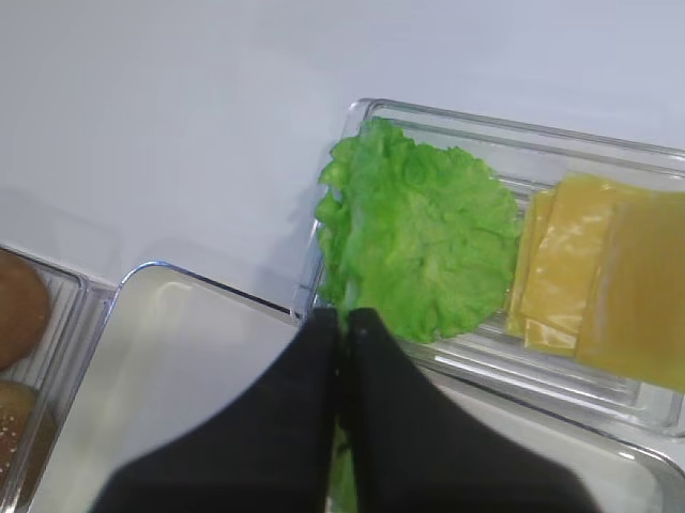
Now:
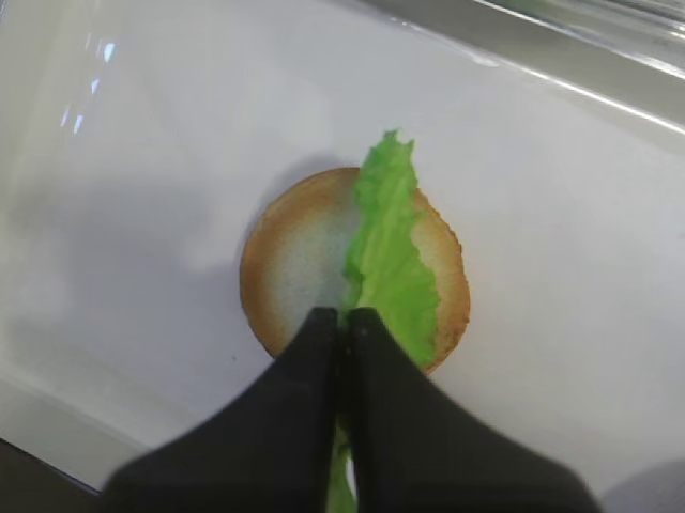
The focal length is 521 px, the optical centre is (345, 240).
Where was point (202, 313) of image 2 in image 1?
out of view
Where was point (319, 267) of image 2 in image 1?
out of view
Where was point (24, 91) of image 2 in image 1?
[101, 396]
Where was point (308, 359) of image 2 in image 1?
on the gripper
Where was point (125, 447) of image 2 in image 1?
out of view
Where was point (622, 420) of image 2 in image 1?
out of view
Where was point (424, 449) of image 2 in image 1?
on the gripper
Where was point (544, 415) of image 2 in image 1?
out of view
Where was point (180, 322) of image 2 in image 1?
out of view
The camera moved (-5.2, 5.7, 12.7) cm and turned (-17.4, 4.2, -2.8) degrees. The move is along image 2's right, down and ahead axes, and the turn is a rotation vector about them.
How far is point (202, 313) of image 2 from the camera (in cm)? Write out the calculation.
Match in image 1: out of view, so can't triangulate
Depth ≈ 24.6 cm
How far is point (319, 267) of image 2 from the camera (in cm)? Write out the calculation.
Match in image 1: out of view, so can't triangulate
Depth ≈ 21.7 cm
